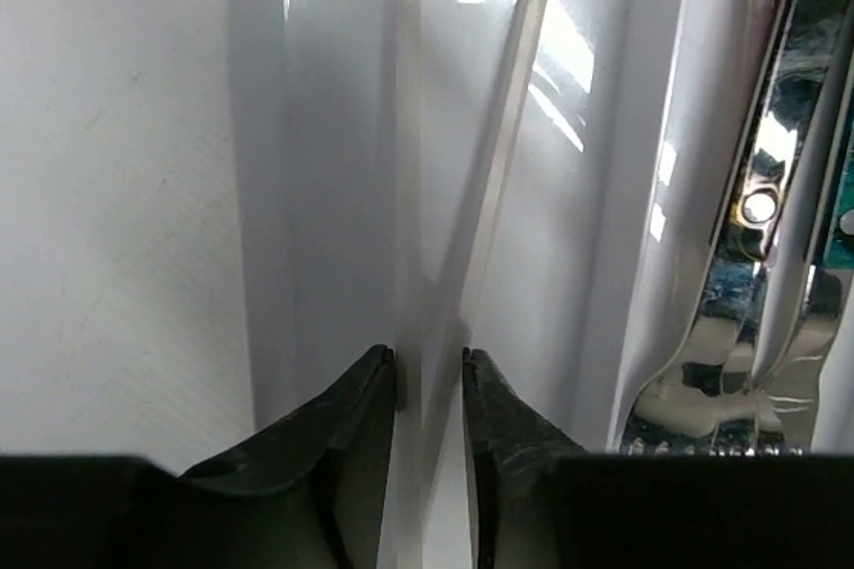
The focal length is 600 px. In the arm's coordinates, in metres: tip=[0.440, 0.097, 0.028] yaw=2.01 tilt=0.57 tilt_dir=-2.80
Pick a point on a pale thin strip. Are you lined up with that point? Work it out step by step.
Pale thin strip: at (499, 133)
Spot straight below the gripper: (426, 343)
Gap right in the image ≈ 0.017 m
Gap up in the image ≈ 0.054 m
Image right, in the arm's axes = (cos(yaw), sin(yaw)) = (cos(2.01), sin(2.01)) = (-0.425, 0.905)
Image up, in the arm's axes = (-sin(yaw), cos(yaw)) = (-0.905, -0.425)
Move = gap right * image right + gap up * image up = 0.017 * (-0.425, 0.905) + 0.054 * (-0.905, -0.425) = (-0.056, -0.008) m
Goal = tip + move = (0.440, 0.097) + (-0.056, -0.008) = (0.384, 0.089) m
Distance to move = sqrt((-0.056)^2 + (-0.008)^2) = 0.057 m
Lined up (within 0.02 m)? 0.057 >= 0.02, so no
